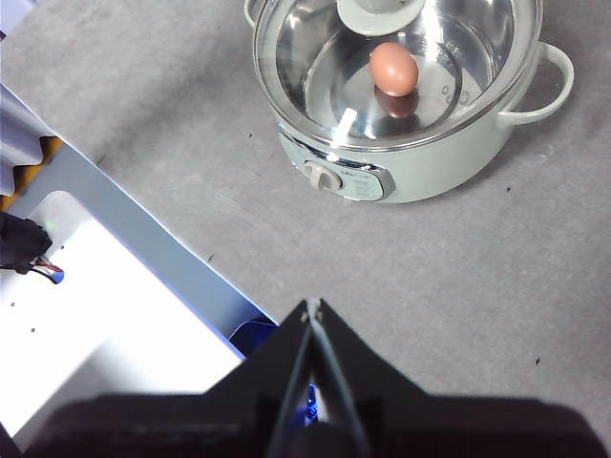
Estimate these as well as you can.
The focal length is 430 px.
- Verify: the reddish-brown egg at column 393, row 67 has smaller depth from the camera than the pot at column 420, row 167.
(1) No
(2) Yes
- 1
- Pick the farther one: the surface at column 207, row 43 or the surface at column 433, row 338.
(1) the surface at column 207, row 43
(2) the surface at column 433, row 338
- 1
- I'd like the distance from the camera to the surface at column 462, row 44.
(1) 0.094 meters
(2) 0.265 meters
(3) 0.158 meters
(4) 0.445 meters
- 4
- Work out how far the reddish-brown egg at column 393, row 67 is from the pot at column 420, row 167.
(1) 0.176 meters
(2) 0.123 meters
(3) 0.251 meters
- 2
- Distance of the surface at column 529, row 214 from the lens?
(1) 0.607 meters
(2) 0.427 meters
(3) 0.301 meters
- 2
- Does the surface at column 356, row 265 fall at a range of less than 0.61 meters from the camera?
(1) No
(2) Yes
- 2
- Estimate the real-world distance between the surface at column 368, row 272 and the surface at column 529, row 214.
(1) 0.087 meters
(2) 0.168 meters
- 2
- Estimate the camera's range to the surface at column 368, row 272.
(1) 1.750 meters
(2) 0.706 meters
(3) 1.112 meters
(4) 0.449 meters
- 4
